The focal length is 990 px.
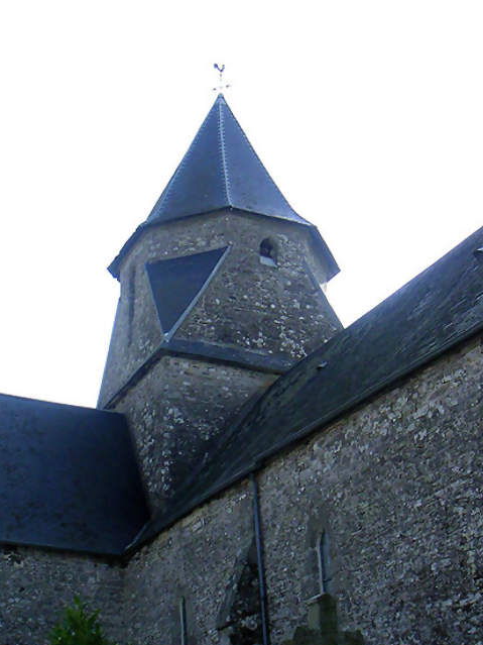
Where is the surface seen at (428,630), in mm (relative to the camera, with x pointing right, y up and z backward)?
(2149, -3544, -11276)

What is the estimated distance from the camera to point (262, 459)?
604 inches

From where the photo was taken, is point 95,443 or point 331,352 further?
point 95,443

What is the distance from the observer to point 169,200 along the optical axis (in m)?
25.7

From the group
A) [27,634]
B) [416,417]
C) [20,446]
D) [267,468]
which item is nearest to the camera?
[416,417]

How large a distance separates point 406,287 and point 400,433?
5734 millimetres

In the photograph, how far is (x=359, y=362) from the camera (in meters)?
15.8

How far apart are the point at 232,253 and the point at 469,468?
1356 cm

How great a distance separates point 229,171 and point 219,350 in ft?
19.6

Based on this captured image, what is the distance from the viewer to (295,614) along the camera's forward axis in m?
14.1

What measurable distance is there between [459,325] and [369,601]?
12.1ft

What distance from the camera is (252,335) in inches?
907

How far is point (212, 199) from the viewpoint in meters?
25.1

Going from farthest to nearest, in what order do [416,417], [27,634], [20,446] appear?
1. [20,446]
2. [27,634]
3. [416,417]

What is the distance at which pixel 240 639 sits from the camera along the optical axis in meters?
14.5

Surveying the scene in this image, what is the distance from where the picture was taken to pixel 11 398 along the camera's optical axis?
2345cm

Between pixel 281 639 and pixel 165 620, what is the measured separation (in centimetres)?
420

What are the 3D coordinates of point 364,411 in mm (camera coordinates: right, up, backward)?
(1675, -1208, -13387)

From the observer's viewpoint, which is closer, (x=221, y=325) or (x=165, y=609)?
(x=165, y=609)

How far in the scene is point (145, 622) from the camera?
18.7 m

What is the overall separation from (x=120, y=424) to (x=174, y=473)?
3545 millimetres

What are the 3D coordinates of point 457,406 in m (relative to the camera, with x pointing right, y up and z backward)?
(2.56, -0.99, -11.65)

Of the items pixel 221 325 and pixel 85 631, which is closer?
pixel 85 631
